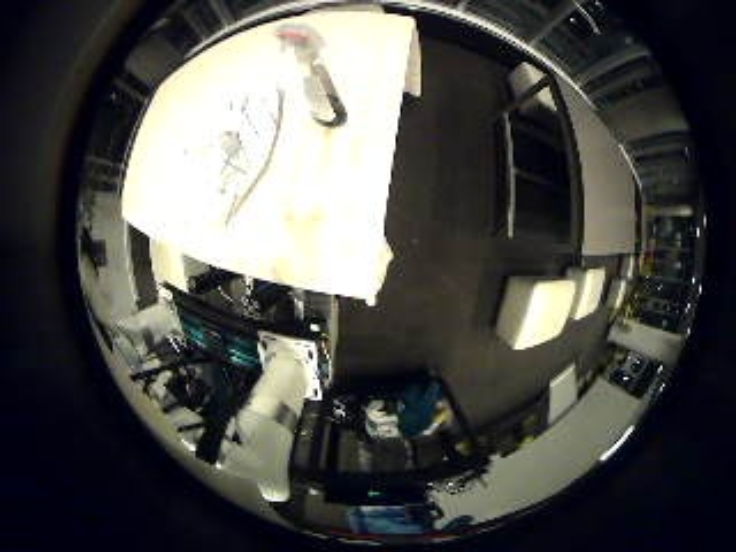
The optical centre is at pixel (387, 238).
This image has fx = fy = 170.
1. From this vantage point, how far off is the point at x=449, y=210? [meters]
approximately 1.082 m
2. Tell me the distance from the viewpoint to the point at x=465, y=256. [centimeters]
approximately 109.1 cm
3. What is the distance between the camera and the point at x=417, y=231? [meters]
approximately 1.045 m
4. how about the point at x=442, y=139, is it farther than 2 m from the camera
nope
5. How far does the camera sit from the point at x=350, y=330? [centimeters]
approximately 96.3 cm
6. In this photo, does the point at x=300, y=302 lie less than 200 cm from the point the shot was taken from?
yep
